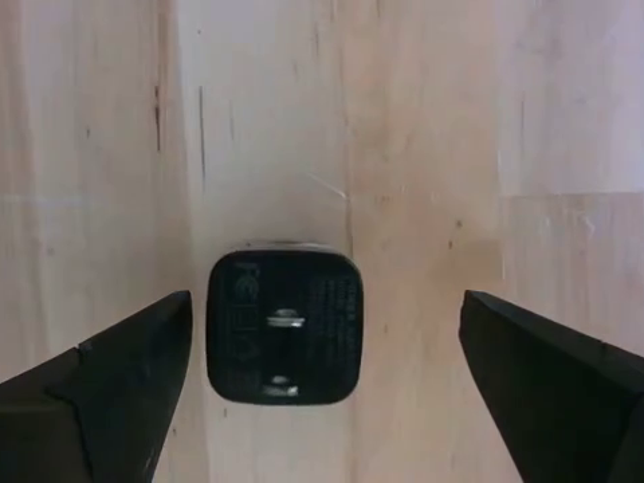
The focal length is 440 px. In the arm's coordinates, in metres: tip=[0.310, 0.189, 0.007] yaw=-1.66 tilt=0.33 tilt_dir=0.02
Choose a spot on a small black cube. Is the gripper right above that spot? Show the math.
Small black cube: at (285, 326)
Where the gripper would land: (336, 313)
Gap right in the image: about -0.012 m
Gap up in the image: about 0.001 m
Image right, in the arm's axes = (cos(yaw), sin(yaw)) = (cos(-1.66), sin(-1.66)) = (-0.089, -0.996)
Image up, in the arm's axes = (-sin(yaw), cos(yaw)) = (0.996, -0.089)
Move = gap right * image right + gap up * image up = -0.012 * (-0.089, -0.996) + 0.001 * (0.996, -0.089) = (0.002, 0.012) m
Goal = tip + move = (0.310, 0.189) + (0.002, 0.012) = (0.312, 0.201) m
Distance to move = sqrt(0.002^2 + 0.012^2) = 0.012 m
Lined up (within 0.02 m)? 0.012 < 0.02, so yes
